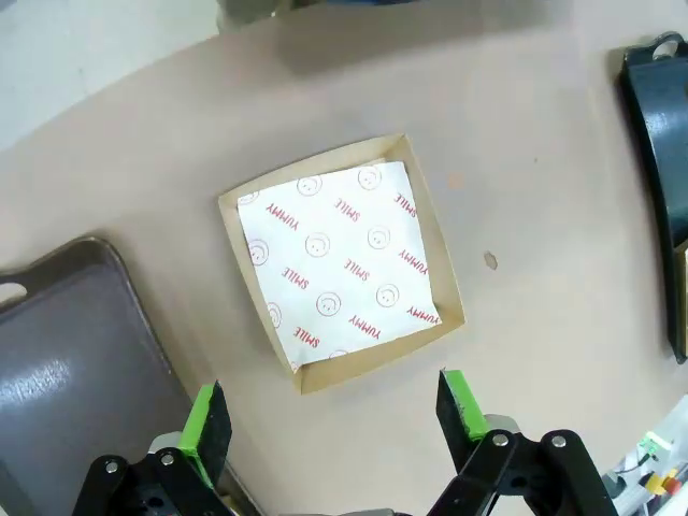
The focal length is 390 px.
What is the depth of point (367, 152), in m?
0.260
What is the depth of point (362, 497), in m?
0.305
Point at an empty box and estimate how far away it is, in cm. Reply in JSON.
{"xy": [342, 261], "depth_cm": 27.7}
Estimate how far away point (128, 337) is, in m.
0.252
